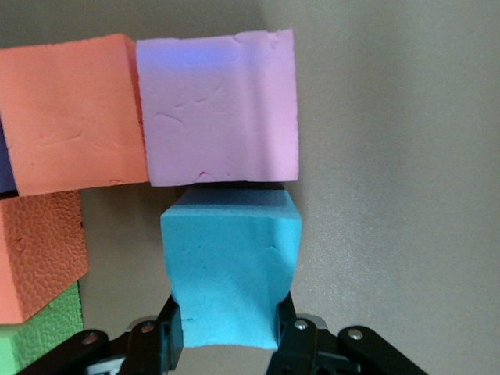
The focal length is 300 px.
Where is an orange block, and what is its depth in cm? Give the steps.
Position in the image: (72, 117)
Opposite edges: (63, 43), (80, 188)
Span in pixels = √((80 - 63)² + (188 - 43)²) = 146 px
True span ≈ 6.0 cm
Depth = focal length · true span / span in pixels = 300 · 6.0 / 146 = 12.3 cm
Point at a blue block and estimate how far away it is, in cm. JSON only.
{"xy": [231, 240], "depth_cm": 12.1}
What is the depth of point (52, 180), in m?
0.131
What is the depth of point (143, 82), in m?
0.122
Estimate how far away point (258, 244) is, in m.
0.122
